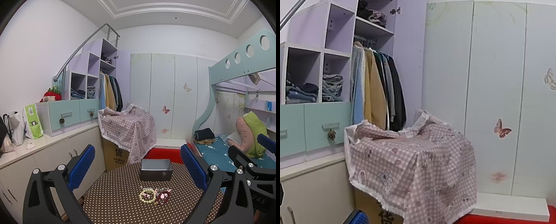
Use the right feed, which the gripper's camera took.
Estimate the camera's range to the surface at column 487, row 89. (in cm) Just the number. 170
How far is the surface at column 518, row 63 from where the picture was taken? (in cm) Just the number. 161
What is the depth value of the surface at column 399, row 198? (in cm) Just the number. 110
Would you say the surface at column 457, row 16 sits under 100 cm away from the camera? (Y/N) N
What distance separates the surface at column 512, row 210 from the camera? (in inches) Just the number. 54
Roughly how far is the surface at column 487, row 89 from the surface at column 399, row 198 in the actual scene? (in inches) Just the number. 41
